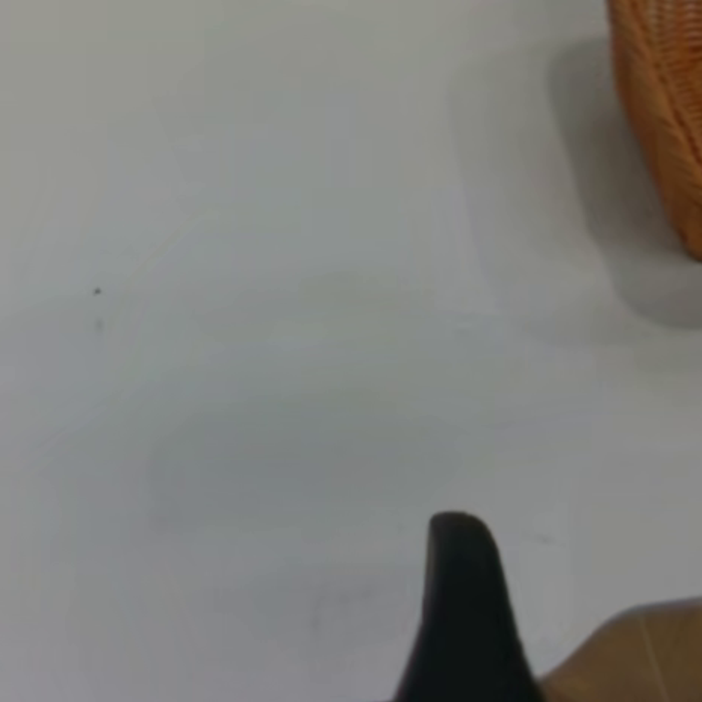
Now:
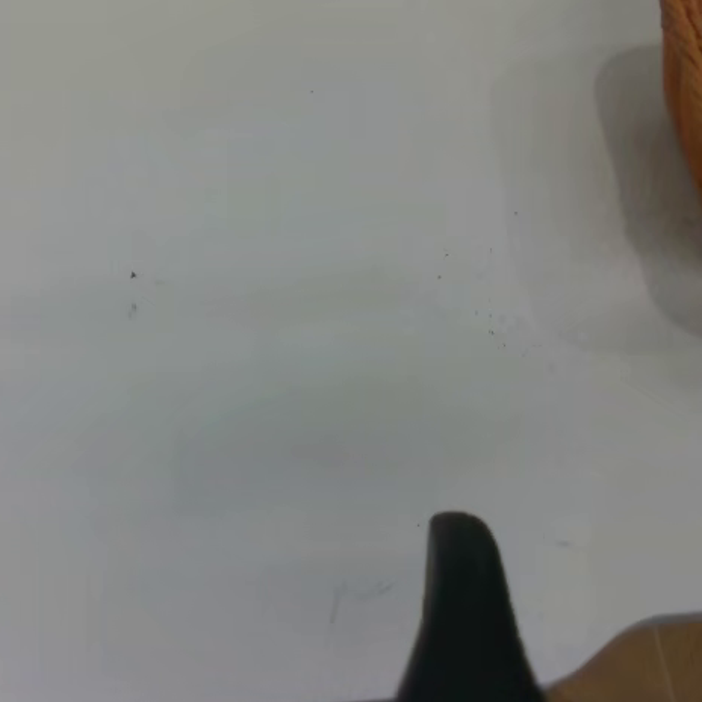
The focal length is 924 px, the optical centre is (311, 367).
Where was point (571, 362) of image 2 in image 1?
[540, 357]
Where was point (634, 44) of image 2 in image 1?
[582, 38]
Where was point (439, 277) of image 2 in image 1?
[405, 281]
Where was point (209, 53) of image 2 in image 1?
[162, 70]
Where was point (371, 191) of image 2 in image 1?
[332, 199]
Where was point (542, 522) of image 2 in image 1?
[522, 518]
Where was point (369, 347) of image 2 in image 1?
[341, 354]
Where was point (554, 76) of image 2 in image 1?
[506, 75]
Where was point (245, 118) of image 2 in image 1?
[203, 133]
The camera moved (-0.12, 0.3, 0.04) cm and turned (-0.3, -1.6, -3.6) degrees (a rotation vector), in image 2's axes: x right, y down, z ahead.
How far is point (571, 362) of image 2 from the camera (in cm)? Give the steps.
Match in image 1: (540, 357)
Lens distortion: small
With the camera's turn undone = (540, 357) rotated by (0.3, 1.6, 3.6) degrees = (568, 367)
Disparity in y = 367 − 362 = 5 px, too small to triangulate
Estimated depth ≈ 46.9 cm
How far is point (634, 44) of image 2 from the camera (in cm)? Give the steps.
Match in image 1: (582, 38)
Lens distortion: small
With the camera's turn undone = (582, 38) rotated by (0.3, 1.6, 3.6) degrees = (631, 48)
Disparity in y = 48 − 44 = 4 px, too small to triangulate
Estimated depth ≈ 56.3 cm
